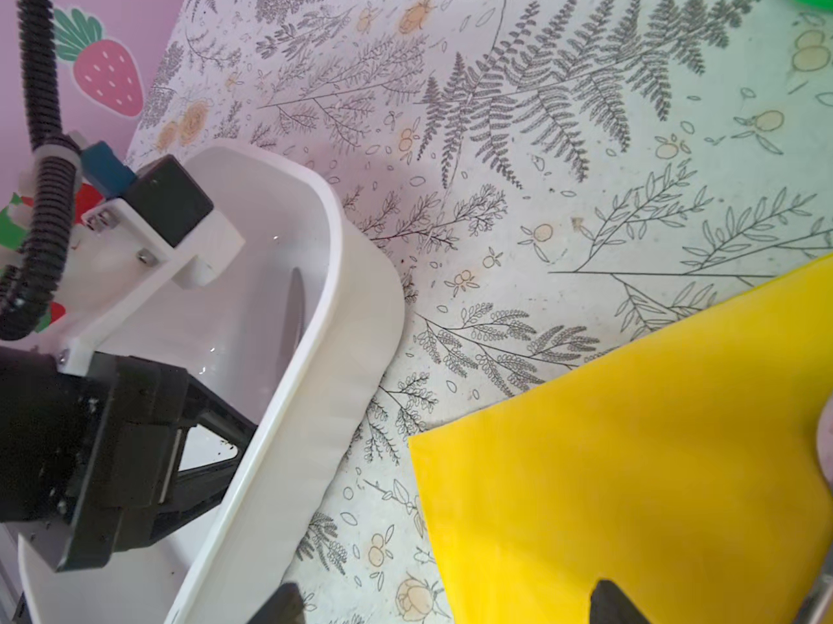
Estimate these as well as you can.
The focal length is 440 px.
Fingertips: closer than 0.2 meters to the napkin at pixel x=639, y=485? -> yes
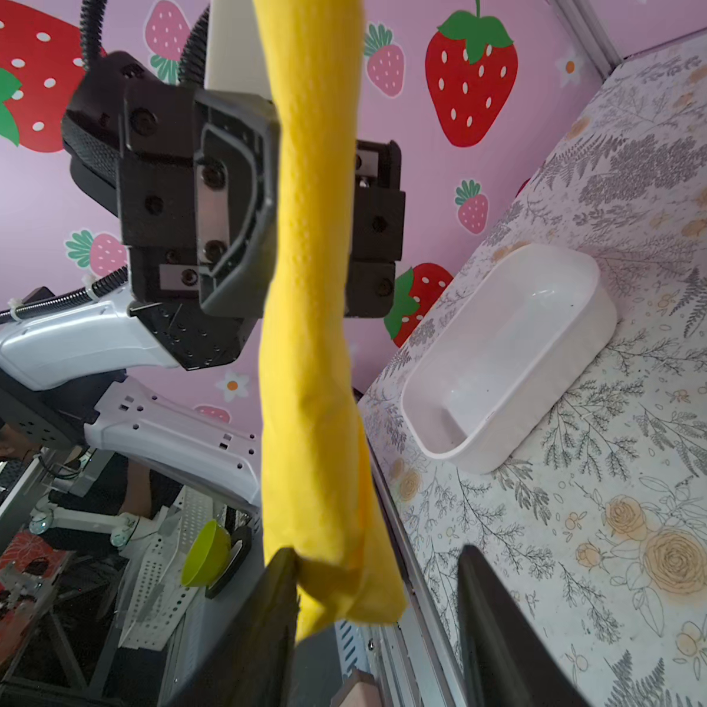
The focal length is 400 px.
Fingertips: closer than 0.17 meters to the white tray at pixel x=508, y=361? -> no
